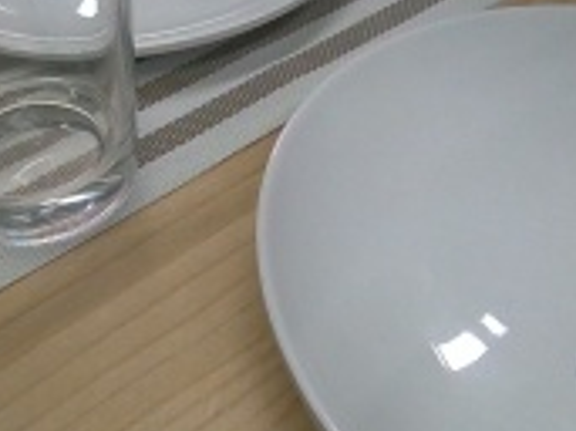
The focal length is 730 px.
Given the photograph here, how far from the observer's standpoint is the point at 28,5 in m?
0.15

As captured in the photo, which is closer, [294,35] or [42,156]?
[42,156]

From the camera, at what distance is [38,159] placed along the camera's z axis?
7.04 inches

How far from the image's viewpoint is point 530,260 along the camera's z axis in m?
0.21

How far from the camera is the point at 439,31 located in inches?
9.47

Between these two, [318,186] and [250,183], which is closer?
[318,186]

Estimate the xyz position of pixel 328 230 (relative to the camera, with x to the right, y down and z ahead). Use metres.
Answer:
(0.010, 0.004, 0.194)

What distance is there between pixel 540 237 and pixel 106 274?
0.12 meters

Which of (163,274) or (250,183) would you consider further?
(250,183)

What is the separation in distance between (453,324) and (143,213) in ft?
0.30

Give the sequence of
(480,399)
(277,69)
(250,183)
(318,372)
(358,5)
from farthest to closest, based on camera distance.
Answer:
1. (358,5)
2. (277,69)
3. (250,183)
4. (480,399)
5. (318,372)

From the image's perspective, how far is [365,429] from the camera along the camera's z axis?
5.98 inches

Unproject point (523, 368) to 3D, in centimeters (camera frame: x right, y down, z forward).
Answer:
(5.6, 3.7, 18.4)

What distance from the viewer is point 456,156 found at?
22.8cm

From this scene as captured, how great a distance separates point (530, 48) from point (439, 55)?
31mm

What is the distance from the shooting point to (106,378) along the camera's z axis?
17.4 cm

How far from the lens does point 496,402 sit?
0.18 m

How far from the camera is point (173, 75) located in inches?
10.10

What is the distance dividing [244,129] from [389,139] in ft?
0.16

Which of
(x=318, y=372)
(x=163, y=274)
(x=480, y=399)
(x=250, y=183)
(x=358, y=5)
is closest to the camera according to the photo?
(x=318, y=372)

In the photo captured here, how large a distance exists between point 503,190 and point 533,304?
0.131 ft

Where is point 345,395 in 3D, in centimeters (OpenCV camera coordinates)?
(1.1, 3.8, 15.7)
